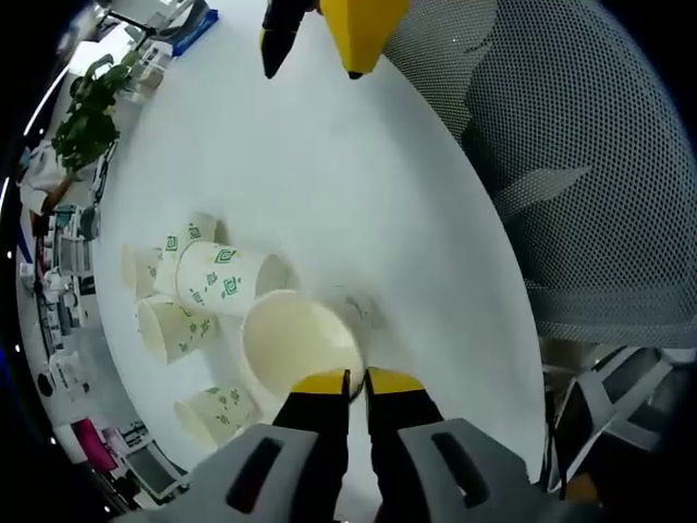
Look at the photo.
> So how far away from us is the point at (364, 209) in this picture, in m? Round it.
About 0.18 m.
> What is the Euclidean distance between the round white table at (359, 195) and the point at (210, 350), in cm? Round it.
About 26 cm.
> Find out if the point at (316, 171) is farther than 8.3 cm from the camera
Yes.
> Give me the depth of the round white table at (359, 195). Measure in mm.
About 179 mm.
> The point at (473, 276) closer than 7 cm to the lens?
No.
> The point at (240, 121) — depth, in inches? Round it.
About 8 in.
